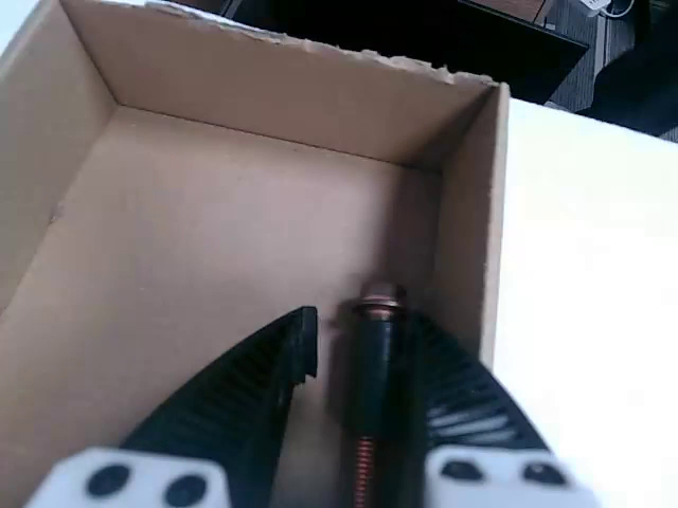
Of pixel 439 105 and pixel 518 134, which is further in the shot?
pixel 518 134

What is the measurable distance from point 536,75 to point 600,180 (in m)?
0.697

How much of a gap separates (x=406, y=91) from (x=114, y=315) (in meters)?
0.122

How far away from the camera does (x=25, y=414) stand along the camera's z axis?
5.70 inches

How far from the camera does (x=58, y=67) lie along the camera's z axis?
0.533 ft

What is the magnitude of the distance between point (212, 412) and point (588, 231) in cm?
16.0

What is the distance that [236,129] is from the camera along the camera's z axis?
0.633ft

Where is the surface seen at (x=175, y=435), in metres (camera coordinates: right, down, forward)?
(-0.031, 0.032, 0.085)

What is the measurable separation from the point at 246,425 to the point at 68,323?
0.100 metres

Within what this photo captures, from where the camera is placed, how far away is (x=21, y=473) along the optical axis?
13.9 cm

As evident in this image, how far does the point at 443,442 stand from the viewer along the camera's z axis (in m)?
0.084

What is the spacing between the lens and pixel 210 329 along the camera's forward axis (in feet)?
0.525

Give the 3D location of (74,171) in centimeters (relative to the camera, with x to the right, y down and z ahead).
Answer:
(-10.2, -3.1, 17.8)

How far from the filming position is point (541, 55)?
774mm

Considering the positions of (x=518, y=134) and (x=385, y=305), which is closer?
(x=385, y=305)

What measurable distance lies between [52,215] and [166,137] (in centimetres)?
5.0

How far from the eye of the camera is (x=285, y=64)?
159mm

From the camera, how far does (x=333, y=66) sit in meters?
0.157

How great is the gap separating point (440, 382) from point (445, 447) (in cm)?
2.0

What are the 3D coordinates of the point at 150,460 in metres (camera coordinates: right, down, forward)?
(-0.031, 0.033, 0.076)
